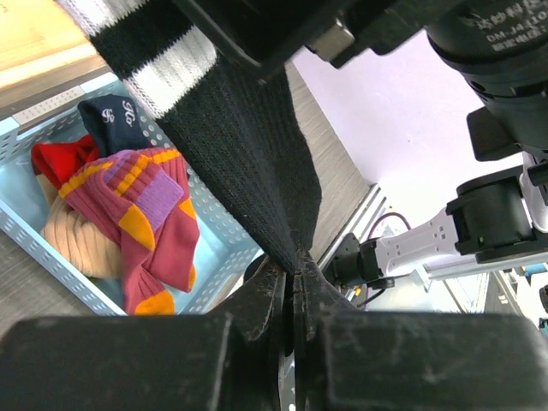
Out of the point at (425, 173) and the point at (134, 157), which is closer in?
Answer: The point at (134, 157).
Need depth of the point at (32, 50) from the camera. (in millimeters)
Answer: 471 mm.
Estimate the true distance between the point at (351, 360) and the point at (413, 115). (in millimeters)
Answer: 857 mm.
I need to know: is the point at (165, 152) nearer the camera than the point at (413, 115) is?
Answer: Yep.
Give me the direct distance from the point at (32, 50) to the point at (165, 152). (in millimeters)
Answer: 218 mm.
